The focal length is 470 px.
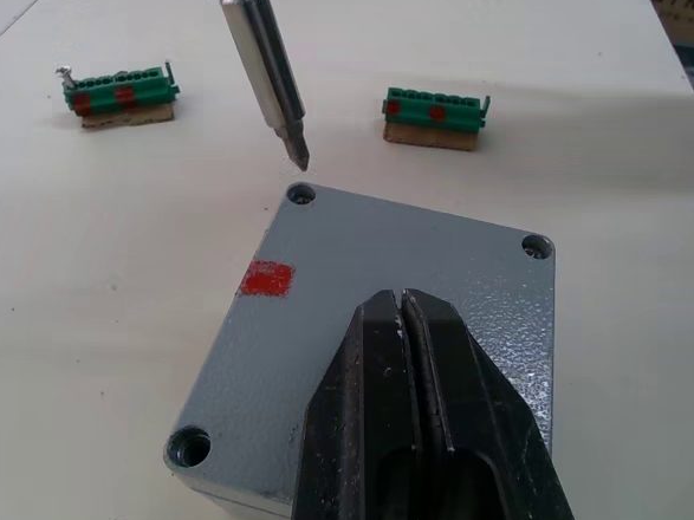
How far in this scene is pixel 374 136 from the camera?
0.743 feet

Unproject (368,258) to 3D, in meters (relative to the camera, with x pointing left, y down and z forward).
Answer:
(-0.005, 0.000, 0.114)

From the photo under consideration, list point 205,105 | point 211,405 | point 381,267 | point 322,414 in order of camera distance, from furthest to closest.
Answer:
point 205,105 > point 381,267 > point 211,405 > point 322,414

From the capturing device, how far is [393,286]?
0.111m

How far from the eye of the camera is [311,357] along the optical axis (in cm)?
9.8

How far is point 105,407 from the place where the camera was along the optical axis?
5.77 inches

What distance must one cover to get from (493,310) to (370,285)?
1.13 inches

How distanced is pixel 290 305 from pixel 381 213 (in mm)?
36

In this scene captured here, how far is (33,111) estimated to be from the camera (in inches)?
8.97

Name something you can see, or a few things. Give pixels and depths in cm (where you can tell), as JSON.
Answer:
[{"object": "lid", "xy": [319, 293], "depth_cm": 10.8}, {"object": "table", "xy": [72, 283]}]

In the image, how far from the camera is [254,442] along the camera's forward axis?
0.088m

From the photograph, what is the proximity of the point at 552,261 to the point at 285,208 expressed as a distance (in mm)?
69

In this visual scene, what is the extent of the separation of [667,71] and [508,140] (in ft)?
0.439

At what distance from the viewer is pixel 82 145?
0.215 metres

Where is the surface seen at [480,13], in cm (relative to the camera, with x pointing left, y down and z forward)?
(-8.6, -15.8, 29.7)

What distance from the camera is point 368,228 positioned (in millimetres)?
120

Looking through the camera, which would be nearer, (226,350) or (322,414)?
(322,414)

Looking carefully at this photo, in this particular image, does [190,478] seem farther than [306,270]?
No
